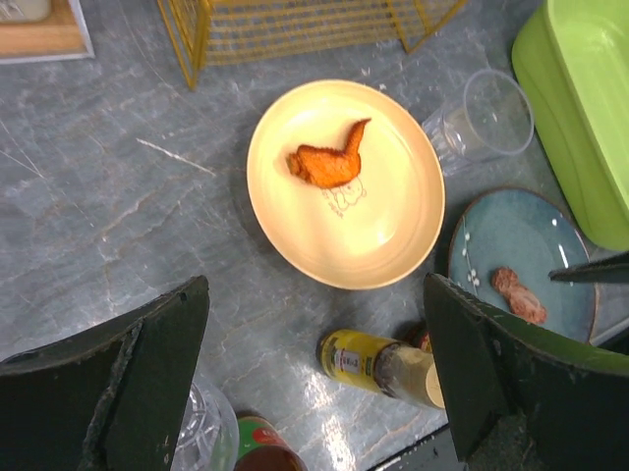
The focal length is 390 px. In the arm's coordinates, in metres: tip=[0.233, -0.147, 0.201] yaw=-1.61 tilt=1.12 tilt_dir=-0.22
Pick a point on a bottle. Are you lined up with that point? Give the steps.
Bottle: pixel (380, 365)
Going straight down, the gripper lands at: (239, 307)
Error right in the image ≈ 0.075 m
Error up in the image ≈ -0.040 m
Image right, in the arm's axes = (cos(yaw), sin(yaw)) = (cos(-1.61), sin(-1.61)) = (-0.039, -0.999)
Image up, in the arm's axes = (-sin(yaw), cos(yaw)) = (0.999, -0.039)
Move = error right * image right + error up * image up = 0.075 * (-0.039, -0.999) + (-0.040) * (0.999, -0.039) = (-0.043, -0.073) m
Target = tip + move = (0.233, -0.147) + (-0.043, -0.073) = (0.190, -0.220) m
Distance to move = sqrt((-0.043)^2 + (-0.073)^2) = 0.085 m
Lined up (within 0.02 m)? 0.085 >= 0.02, so no
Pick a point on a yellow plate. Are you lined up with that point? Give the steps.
Yellow plate: pixel (357, 235)
Going straight down, the gripper lands at: (239, 307)
Error right in the image ≈ 0.109 m
Error up in the image ≈ 0.069 m
Image right, in the arm's axes = (cos(yaw), sin(yaw)) = (cos(-1.61), sin(-1.61)) = (-0.039, -0.999)
Image up, in the arm's axes = (-sin(yaw), cos(yaw)) = (0.999, -0.039)
Move = error right * image right + error up * image up = 0.109 * (-0.039, -0.999) + 0.069 * (0.999, -0.039) = (0.065, -0.112) m
Target = tip + move = (0.233, -0.147) + (0.065, -0.112) = (0.298, -0.259) m
Distance to move = sqrt(0.065^2 + (-0.112)^2) = 0.129 m
Lined up (within 0.02 m)? 0.129 >= 0.02, so no
